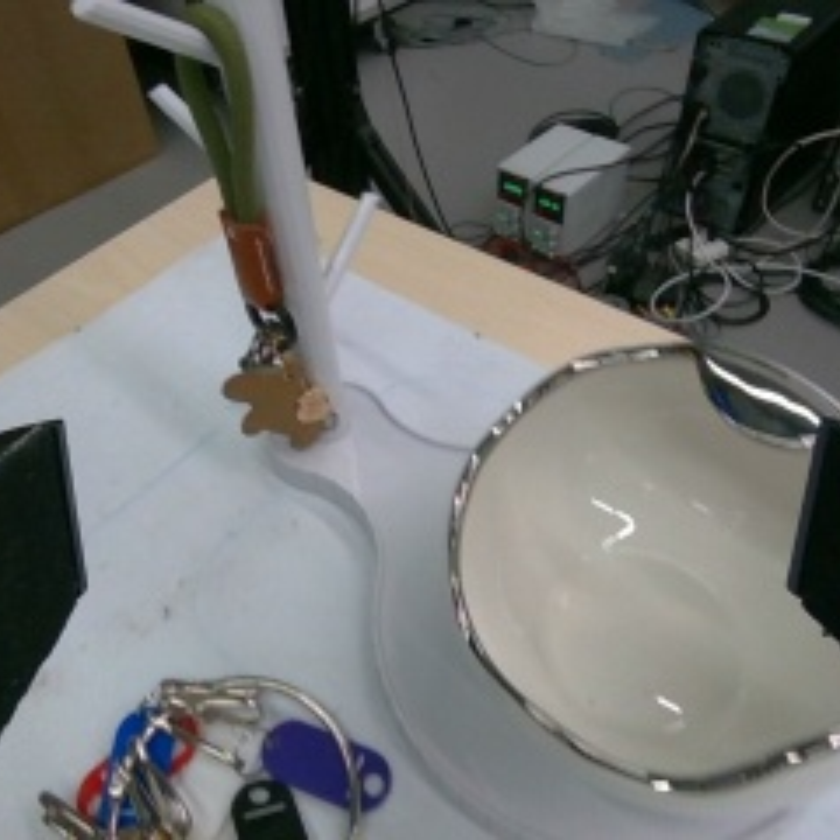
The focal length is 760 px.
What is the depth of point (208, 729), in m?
0.276
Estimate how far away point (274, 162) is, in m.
0.246
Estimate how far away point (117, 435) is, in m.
0.387
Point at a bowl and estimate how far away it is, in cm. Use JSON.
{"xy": [635, 621], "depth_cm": 27.2}
